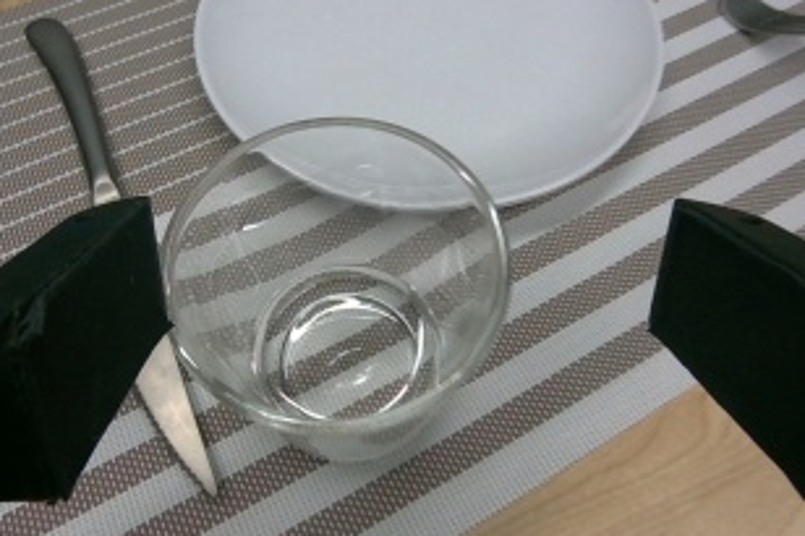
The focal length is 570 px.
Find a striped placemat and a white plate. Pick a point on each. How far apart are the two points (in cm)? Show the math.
Striped placemat: pixel (782, 134), depth ≈ 23.9 cm
White plate: pixel (476, 37), depth ≈ 25.7 cm
Gap across the image ≈ 13.6 cm
Depth gap = 25.7 - 23.9 = 1.8 cm
Total distance = sqrt(gap across the image^2 + depth gap^2) = sqrt(13.6^2 + 1.8^2) = 13.7 cm
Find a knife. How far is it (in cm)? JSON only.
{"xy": [160, 383], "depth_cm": 18.7}
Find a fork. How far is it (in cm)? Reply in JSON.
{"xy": [756, 16], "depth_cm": 26.9}
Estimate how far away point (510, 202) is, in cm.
20.4
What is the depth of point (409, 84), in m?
0.245
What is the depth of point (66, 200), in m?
0.225
